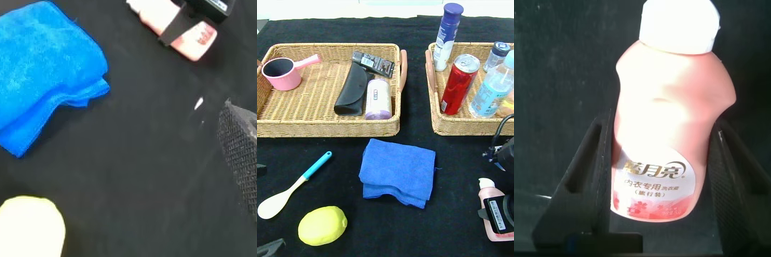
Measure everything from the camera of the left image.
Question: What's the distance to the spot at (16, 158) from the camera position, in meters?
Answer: 0.304 meters.

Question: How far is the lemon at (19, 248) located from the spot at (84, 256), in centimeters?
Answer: I'd say 7.2 centimeters.

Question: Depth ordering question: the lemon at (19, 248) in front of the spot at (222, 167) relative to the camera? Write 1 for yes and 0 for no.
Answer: 1

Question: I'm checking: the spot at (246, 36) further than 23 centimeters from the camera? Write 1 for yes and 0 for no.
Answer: 1

